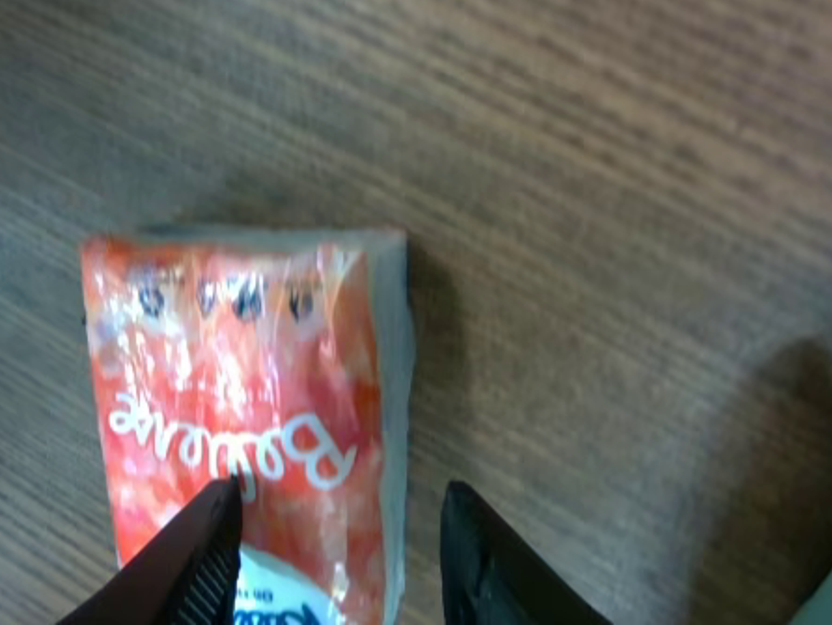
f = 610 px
For alignment with the bag at pixel (252, 342), is a rightward move of the end effector required?
A. No
B. Yes
=> A
For the hand to aim right at the bag at pixel (252, 342), up or down according to its camera?
A. up
B. down
=> A
Camera distance of the bag at pixel (252, 342)?
A. 8.8 cm
B. 18.5 cm
=> A
